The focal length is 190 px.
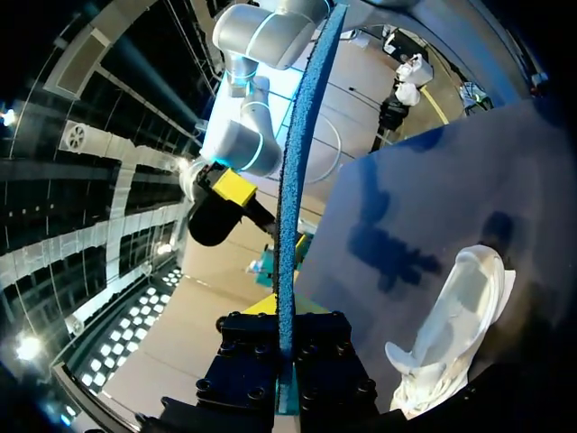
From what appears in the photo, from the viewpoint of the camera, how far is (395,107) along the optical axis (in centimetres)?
166.5

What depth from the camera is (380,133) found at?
2.064 metres

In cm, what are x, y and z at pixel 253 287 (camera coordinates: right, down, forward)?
(-46.9, 93.8, 256.3)

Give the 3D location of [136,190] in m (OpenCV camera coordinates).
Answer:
(-4.708, -0.948, 4.558)

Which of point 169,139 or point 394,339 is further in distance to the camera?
point 169,139

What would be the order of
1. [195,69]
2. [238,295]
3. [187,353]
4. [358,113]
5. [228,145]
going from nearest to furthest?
[228,145], [187,353], [358,113], [238,295], [195,69]

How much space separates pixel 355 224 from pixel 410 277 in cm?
33.1

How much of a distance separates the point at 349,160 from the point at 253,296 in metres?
2.261

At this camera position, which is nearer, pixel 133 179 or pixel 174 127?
pixel 133 179

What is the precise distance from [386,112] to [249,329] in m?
2.498

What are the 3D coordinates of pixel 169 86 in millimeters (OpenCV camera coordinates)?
(-3371, -3887, 3674)

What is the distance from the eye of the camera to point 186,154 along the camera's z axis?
618.4 centimetres

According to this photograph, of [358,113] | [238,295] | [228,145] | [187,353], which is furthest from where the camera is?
[238,295]

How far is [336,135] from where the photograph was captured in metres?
2.003

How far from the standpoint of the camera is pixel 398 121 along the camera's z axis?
1737mm

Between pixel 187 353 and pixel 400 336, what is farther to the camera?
pixel 187 353

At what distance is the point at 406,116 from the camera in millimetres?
1650

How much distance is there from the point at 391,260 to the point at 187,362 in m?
2.208

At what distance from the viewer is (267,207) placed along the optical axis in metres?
2.223

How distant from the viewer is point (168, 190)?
6.163 m

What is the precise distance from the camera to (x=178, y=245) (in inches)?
285.22

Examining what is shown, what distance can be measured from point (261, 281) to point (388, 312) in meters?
1.635

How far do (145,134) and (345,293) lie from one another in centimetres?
616.5
